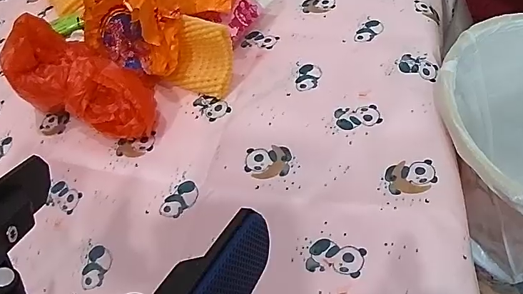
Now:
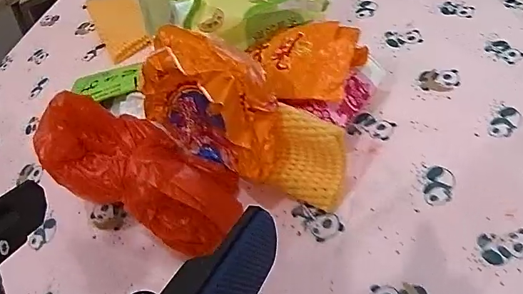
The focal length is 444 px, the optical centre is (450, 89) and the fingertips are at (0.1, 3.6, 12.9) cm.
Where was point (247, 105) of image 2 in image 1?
[159, 17]
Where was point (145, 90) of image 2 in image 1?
[85, 18]
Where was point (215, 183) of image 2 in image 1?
[135, 77]
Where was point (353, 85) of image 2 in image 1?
[244, 6]
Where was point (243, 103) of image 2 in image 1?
[156, 16]
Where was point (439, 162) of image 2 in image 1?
[310, 61]
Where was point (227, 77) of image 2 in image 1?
out of view
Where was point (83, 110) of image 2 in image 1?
[38, 31]
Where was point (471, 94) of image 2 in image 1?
[343, 13]
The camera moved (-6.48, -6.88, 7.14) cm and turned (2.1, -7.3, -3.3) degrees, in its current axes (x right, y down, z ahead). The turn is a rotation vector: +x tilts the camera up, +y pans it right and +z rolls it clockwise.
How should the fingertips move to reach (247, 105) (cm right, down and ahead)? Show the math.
Same point in image 1: (159, 17)
Lens distortion: too large to triangulate
Estimated depth ≈ 25.2 cm
Right of the camera ≈ -12.5 cm
Down from the camera ≈ 1.0 cm
Offset = (right, down, depth) - fingertips = (-12.5, 1.0, 25.2) - (0.1, 3.6, 12.9) = (-12.6, -2.6, 12.3) cm
Between the fingers? no
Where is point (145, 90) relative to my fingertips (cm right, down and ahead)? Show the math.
Same point in image 1: (85, 18)
Lens distortion: too large to triangulate
Estimated depth ≈ 25.1 cm
Right of the camera ≈ -20.9 cm
Down from the camera ≈ 0.1 cm
Offset = (right, down, depth) - fingertips = (-20.9, 0.1, 25.1) - (0.1, 3.6, 12.9) = (-21.0, -3.5, 12.2) cm
Between the fingers? no
